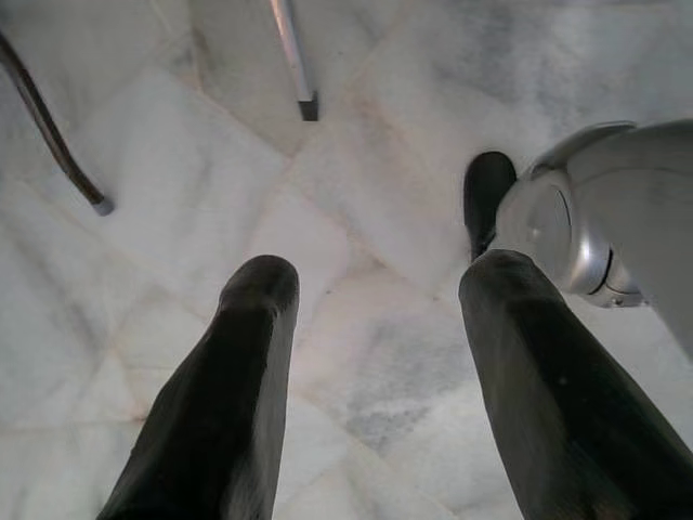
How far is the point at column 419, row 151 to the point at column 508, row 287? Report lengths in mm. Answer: 519
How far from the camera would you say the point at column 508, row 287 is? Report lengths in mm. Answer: 85
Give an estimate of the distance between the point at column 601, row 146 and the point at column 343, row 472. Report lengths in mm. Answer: 607
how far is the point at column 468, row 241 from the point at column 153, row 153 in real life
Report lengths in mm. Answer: 466
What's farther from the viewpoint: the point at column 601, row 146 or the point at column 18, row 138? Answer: point at column 18, row 138
